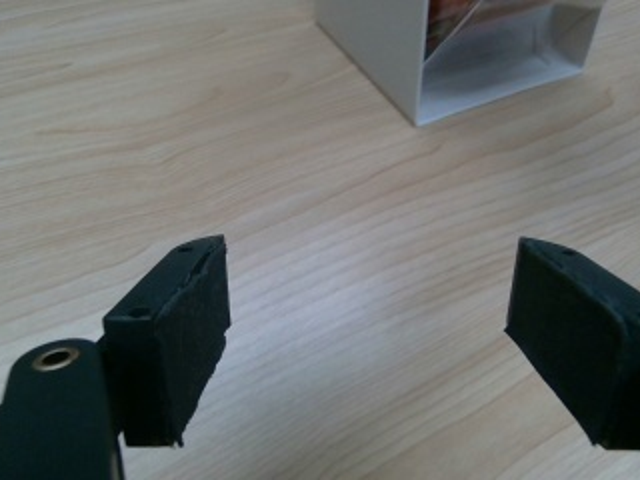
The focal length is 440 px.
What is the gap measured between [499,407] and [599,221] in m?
0.114

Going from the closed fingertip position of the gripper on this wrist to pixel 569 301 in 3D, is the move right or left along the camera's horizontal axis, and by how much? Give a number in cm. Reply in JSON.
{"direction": "right", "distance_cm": 3.4}

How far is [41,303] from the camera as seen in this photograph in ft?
0.563

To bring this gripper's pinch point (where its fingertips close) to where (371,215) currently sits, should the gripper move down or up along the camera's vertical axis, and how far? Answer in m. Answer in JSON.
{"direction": "up", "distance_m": 0.019}

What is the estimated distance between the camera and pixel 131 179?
212 millimetres

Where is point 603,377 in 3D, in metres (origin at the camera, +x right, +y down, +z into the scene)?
(0.046, 0.022, 0.070)

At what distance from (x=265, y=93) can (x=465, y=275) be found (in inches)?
6.12

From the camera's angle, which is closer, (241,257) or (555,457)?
(555,457)

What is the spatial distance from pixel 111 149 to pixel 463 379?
19.8 centimetres

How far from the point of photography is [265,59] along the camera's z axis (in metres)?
0.276

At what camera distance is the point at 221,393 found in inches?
6.09

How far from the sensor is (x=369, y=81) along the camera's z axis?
26.8cm

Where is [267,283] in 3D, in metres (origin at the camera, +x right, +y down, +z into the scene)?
(-0.022, 0.018, 0.182)

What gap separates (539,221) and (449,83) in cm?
10.9

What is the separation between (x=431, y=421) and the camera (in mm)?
152

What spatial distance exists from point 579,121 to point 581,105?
0.017 metres

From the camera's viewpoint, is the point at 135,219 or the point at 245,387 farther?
the point at 135,219

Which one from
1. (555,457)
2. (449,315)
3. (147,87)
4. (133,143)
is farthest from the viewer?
(147,87)

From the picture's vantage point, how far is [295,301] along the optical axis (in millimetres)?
177

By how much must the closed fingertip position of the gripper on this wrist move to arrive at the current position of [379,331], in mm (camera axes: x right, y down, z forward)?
(12, 28, 58)

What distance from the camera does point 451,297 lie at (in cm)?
18.1

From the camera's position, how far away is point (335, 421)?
0.151 m

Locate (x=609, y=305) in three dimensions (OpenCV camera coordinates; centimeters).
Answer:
(4.7, 1.1, 6.9)

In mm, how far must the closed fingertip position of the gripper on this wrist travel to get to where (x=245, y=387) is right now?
73

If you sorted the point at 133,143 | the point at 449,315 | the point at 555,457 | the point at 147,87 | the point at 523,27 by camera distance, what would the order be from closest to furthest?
the point at 555,457 < the point at 449,315 < the point at 133,143 < the point at 147,87 < the point at 523,27

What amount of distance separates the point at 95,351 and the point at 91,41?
28.0cm
